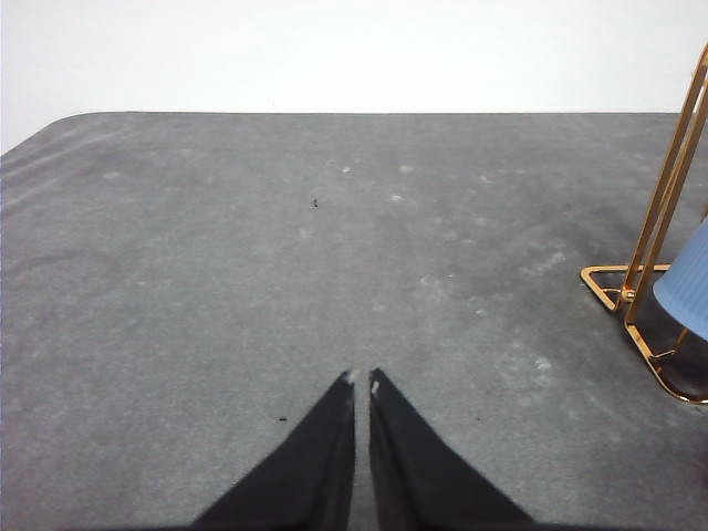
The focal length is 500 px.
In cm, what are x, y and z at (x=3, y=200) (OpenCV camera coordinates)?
(-33.7, -6.2, 47.4)

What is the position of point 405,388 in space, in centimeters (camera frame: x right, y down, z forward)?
(2.4, 6.9, 28.1)

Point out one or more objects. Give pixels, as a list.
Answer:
- cupboard (653, 288)

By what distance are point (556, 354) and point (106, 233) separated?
36.1 centimetres

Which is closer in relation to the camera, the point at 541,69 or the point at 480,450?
the point at 480,450

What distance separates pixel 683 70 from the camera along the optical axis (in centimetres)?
68.9

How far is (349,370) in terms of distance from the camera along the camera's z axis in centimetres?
29.2

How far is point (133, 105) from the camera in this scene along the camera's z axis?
0.698m

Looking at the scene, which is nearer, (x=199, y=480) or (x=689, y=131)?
(x=199, y=480)

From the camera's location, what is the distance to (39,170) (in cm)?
53.3

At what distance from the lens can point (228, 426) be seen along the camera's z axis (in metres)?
0.259

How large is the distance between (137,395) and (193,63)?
0.531 meters

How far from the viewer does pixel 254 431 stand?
0.842 ft

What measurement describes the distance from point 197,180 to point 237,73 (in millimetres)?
236

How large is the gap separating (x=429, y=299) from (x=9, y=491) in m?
0.255

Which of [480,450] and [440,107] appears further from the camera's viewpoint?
[440,107]

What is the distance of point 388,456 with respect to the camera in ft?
0.281

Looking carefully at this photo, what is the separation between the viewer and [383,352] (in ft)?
1.003
